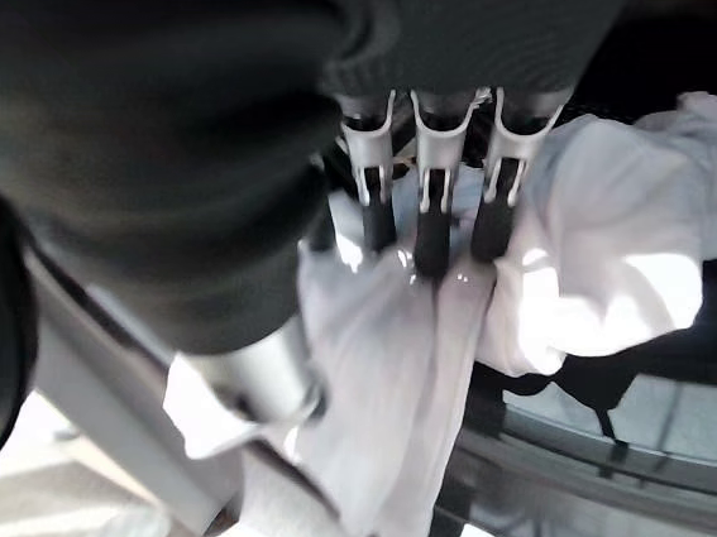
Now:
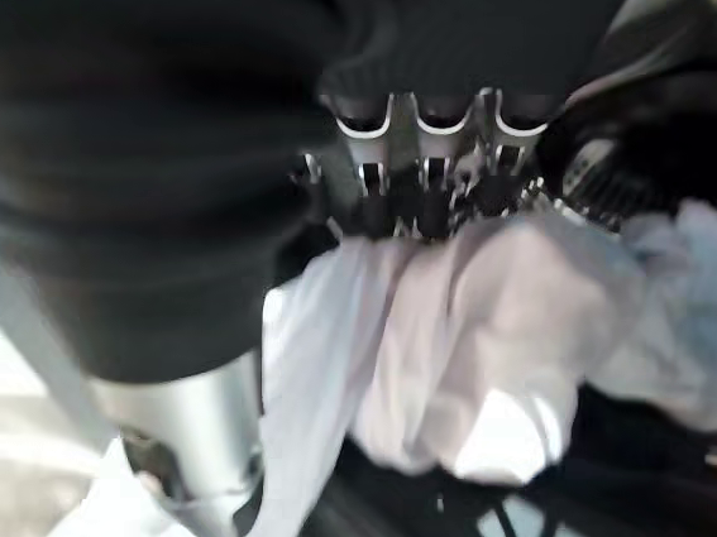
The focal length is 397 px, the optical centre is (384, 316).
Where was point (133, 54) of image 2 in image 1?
on the gripper
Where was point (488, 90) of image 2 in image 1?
on the gripper
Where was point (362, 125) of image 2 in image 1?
on the gripper
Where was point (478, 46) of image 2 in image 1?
on the gripper
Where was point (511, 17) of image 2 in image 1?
on the gripper
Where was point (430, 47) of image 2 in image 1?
on the gripper
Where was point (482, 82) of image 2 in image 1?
on the gripper
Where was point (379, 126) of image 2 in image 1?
on the gripper
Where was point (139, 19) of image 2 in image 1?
on the gripper
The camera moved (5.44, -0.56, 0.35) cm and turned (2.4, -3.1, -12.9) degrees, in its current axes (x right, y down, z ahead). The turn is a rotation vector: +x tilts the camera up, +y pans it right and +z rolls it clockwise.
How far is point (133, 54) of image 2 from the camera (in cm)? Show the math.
Same point in image 1: it moves with the camera, so can't triangulate
Estimated depth ≈ 4.0 cm
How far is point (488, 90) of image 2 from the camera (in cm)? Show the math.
Same point in image 1: it moves with the camera, so can't triangulate
Estimated depth ≈ 7.4 cm
